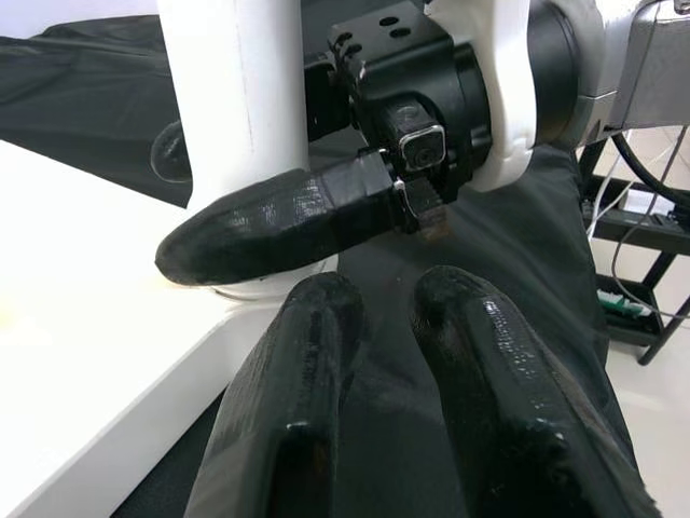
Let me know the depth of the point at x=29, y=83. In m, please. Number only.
0.387
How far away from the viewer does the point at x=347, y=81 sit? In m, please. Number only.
0.129
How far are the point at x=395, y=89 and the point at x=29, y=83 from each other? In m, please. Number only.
0.416
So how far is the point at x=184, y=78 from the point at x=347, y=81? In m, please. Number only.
0.046
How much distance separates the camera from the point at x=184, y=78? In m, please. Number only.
0.118
